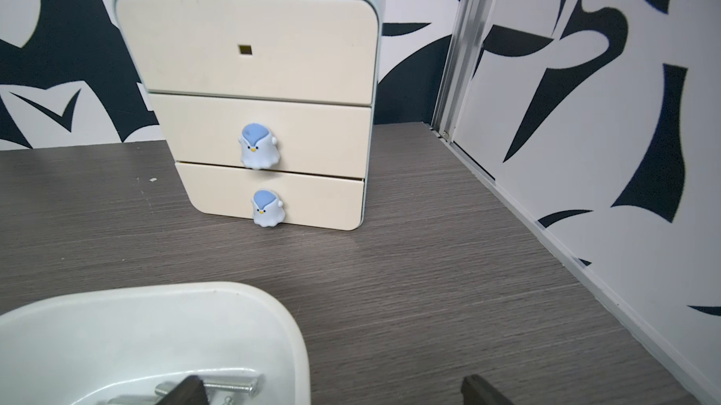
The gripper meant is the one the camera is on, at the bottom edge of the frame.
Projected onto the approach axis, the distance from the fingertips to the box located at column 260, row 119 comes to 6.0 inches.
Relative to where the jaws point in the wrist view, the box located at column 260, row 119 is 2.8 inches up.
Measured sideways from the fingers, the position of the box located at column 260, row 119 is 2.4 inches left.
